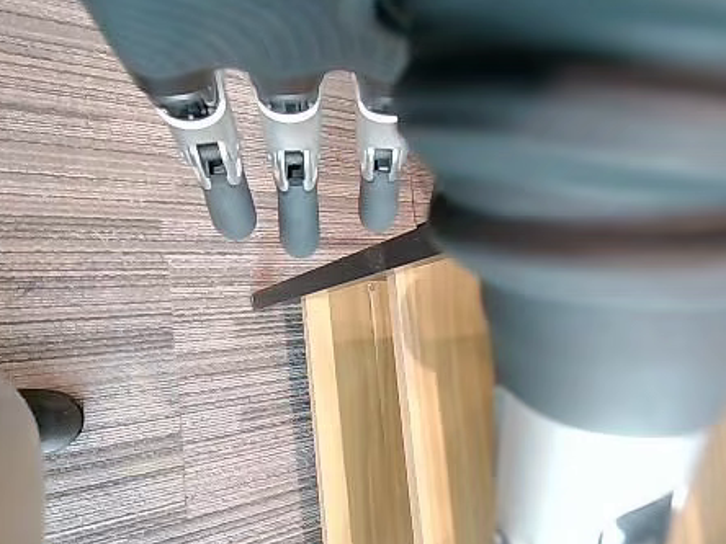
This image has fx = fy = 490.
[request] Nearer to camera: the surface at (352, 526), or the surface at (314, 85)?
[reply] The surface at (314, 85) is closer to the camera.
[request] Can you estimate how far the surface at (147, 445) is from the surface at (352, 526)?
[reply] That's roughly 24.6 centimeters.
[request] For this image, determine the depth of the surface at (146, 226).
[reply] Somewhere near 56.2 centimeters.
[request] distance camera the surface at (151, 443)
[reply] 52.8 centimeters, roughly.
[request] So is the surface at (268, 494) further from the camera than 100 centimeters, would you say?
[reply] no
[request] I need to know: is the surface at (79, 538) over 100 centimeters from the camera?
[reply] no
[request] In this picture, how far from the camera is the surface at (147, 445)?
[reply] 52.5 centimeters.
